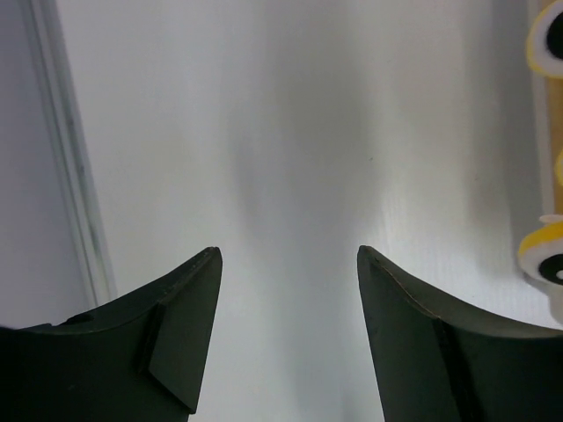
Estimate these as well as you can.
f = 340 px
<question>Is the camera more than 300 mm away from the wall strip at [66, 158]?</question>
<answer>yes</answer>
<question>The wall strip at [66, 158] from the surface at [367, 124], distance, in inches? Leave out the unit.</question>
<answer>12.0</answer>
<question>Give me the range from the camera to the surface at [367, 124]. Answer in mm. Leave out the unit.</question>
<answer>287</answer>
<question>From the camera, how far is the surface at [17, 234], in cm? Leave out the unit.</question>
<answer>33.6</answer>
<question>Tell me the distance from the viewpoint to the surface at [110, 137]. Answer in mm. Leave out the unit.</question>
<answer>331</answer>
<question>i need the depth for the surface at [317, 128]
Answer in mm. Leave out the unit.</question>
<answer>295</answer>
